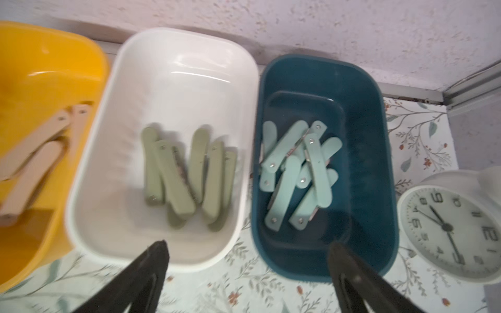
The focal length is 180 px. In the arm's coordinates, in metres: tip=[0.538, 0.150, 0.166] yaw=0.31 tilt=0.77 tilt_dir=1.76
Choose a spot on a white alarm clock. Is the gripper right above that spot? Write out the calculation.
White alarm clock: at (450, 225)
Spot straight below the gripper: (240, 234)
Gap right in the image ≈ 0.244 m
Gap up in the image ≈ 0.006 m
Image right, in the arm's axes = (cos(yaw), sin(yaw)) = (cos(0.31), sin(0.31)) = (0.952, 0.305)
Image up, in the arm's axes = (-sin(yaw), cos(yaw)) = (-0.305, 0.952)
Move = gap right × image right + gap up × image up = 0.244 × (0.952, 0.305) + 0.006 × (-0.305, 0.952) = (0.230, 0.080) m
Target = tip + move = (0.538, 0.150) + (0.230, 0.080) = (0.768, 0.230) m
Distance to move = √(0.230² + 0.080²) = 0.244 m
Lined up (within 0.02 m)? 0.244 ≥ 0.02, so no
